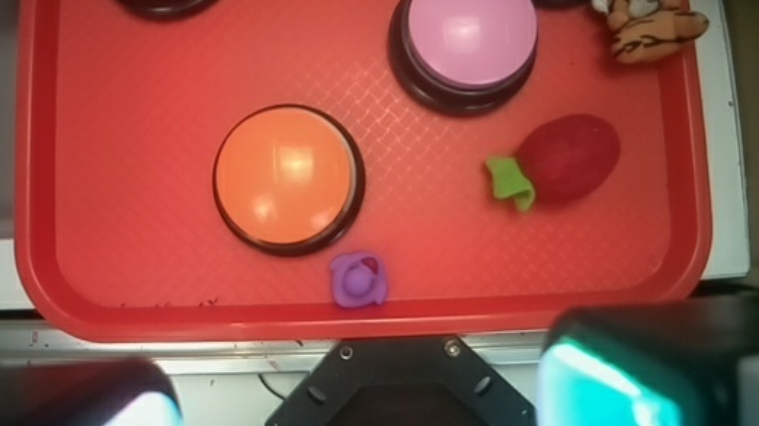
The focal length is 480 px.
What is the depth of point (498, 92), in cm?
27.4
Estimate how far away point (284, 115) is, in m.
0.252
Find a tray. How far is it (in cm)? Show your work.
Location: (69, 295)
Opposite edges: (18, 101), (700, 101)
Size in pixels = 700 − 18 = 682 px
True size ≈ 40.8 cm
Distance from the camera = focal length × true size ÷ size in pixels = 480 × 40.8 ÷ 682 = 28.7 cm
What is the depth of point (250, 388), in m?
0.283
